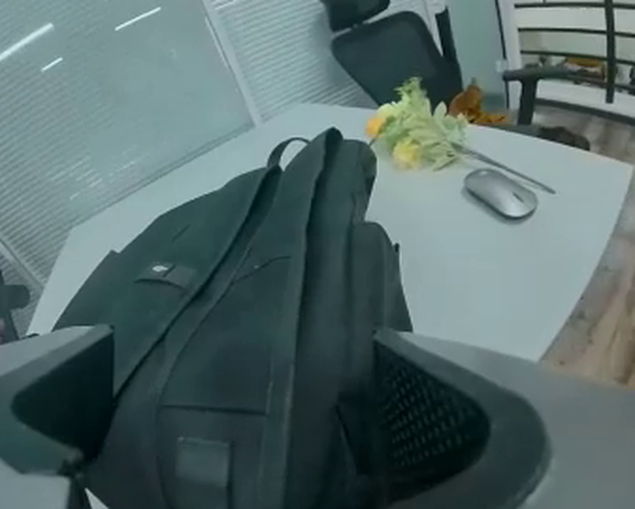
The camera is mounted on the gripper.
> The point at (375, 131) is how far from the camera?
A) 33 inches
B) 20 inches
B) 20 inches
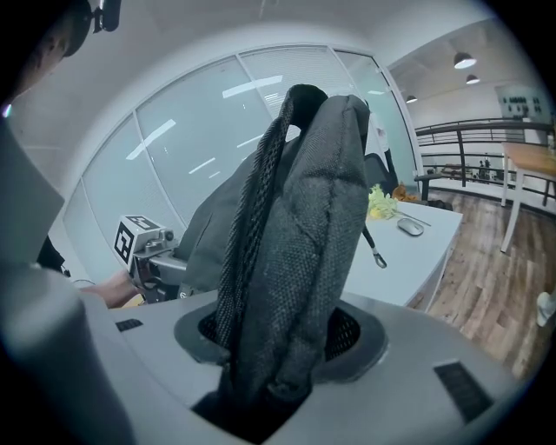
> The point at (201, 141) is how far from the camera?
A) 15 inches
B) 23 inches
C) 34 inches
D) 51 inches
C) 34 inches
